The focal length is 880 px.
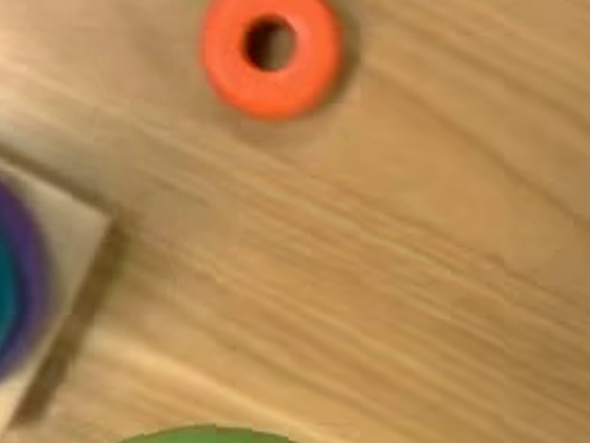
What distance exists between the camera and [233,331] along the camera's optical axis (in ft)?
0.953

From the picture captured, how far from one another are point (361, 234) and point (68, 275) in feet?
0.313

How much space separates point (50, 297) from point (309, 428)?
98 mm

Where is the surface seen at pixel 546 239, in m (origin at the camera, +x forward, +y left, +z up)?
(0.295, -0.081, -0.006)

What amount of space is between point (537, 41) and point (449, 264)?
0.076 metres

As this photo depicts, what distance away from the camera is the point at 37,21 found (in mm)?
279

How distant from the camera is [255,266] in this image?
28.9 cm

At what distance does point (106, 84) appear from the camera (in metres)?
0.282

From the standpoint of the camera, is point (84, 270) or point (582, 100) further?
point (582, 100)

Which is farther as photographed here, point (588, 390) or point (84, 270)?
point (588, 390)

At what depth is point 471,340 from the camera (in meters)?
0.296

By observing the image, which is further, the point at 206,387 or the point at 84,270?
the point at 206,387

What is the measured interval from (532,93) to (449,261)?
0.060m

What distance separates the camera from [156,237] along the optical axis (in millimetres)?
287

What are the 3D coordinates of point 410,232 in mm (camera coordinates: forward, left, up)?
(292, -37, -4)

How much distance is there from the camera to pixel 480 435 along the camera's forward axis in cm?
29.8

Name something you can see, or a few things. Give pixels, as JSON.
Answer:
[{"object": "purple ring", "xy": [25, 268]}]

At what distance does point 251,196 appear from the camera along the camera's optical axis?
11.33 inches
